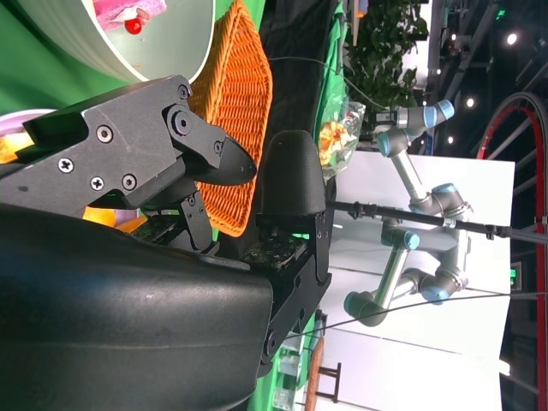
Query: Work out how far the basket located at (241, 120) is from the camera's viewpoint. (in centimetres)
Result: About 55.5 cm
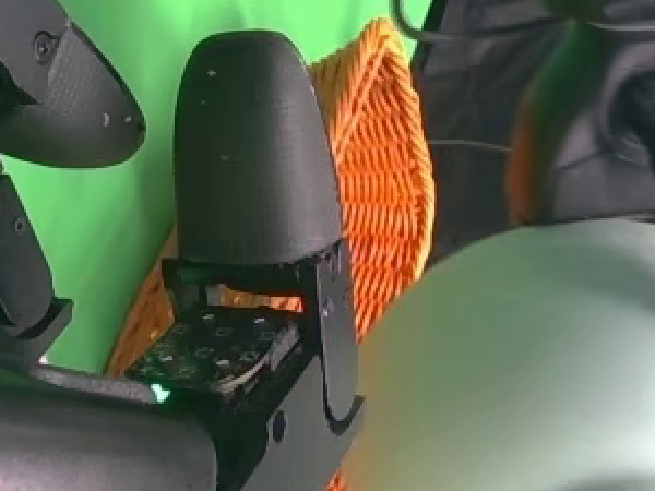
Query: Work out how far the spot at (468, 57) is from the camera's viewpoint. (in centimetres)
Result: About 118.5 cm
